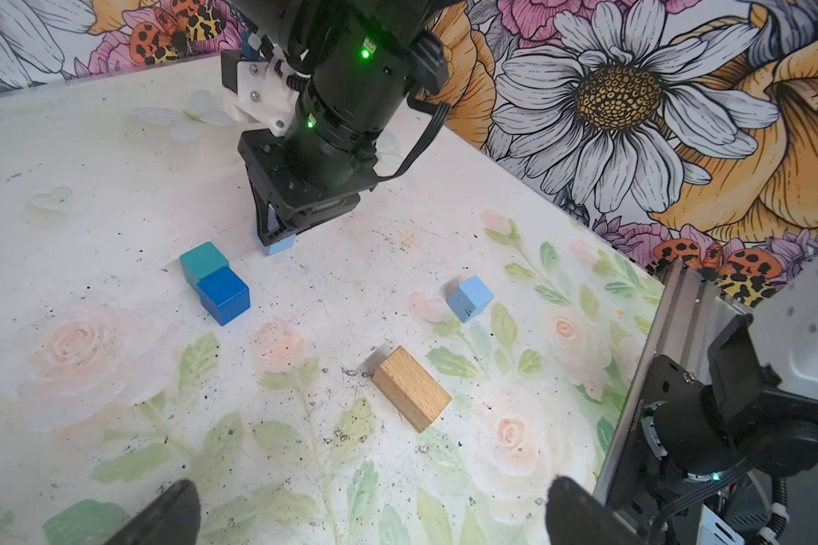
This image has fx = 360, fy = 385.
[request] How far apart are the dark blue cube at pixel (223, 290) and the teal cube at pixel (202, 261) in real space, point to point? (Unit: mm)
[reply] The direct distance between the dark blue cube at pixel (223, 290) and the teal cube at pixel (202, 261) works out to 34 mm.
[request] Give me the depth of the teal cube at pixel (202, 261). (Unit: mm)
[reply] The estimated depth of the teal cube at pixel (202, 261) from the camera is 310 mm.
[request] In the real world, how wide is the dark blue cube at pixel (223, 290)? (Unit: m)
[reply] From the image, the width of the dark blue cube at pixel (223, 290) is estimated at 0.037 m.
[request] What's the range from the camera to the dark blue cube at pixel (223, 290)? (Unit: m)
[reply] The dark blue cube at pixel (223, 290) lies at roughly 0.301 m from the camera.
